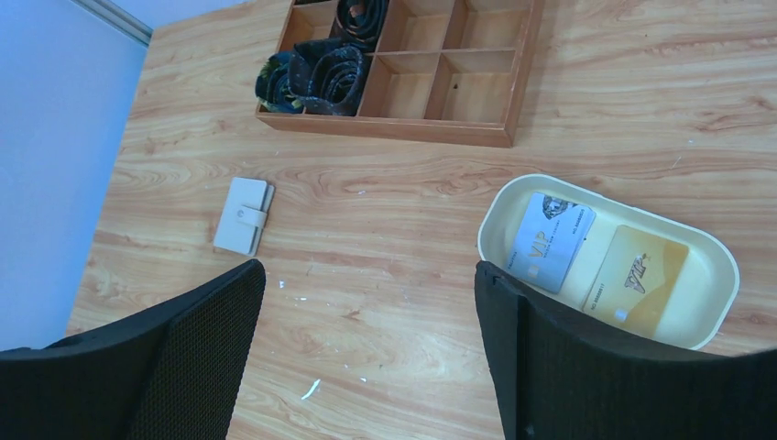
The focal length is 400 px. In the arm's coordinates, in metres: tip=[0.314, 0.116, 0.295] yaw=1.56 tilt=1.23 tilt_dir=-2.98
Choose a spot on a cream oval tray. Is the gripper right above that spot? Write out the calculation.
Cream oval tray: pixel (724, 266)
Going straight down, the gripper lands at: (501, 318)
Error right in the image ≈ 0.175 m
Error up in the image ≈ 0.032 m
Image right, in the arm's axes = (cos(yaw), sin(yaw)) = (cos(1.56), sin(1.56)) = (0.011, 1.000)
Image up, in the arm's axes = (-sin(yaw), cos(yaw)) = (-1.000, 0.011)
Move = error right × image right + error up × image up = 0.175 × (0.011, 1.000) + 0.032 × (-1.000, 0.011) = (-0.030, 0.175) m
Target = tip + move = (0.314, 0.116) + (-0.030, 0.175) = (0.284, 0.291) m
Length of the move = √((-0.030)² + 0.175²) = 0.178 m
Lined up (within 0.02 m)? 0.178 ≥ 0.02, so no
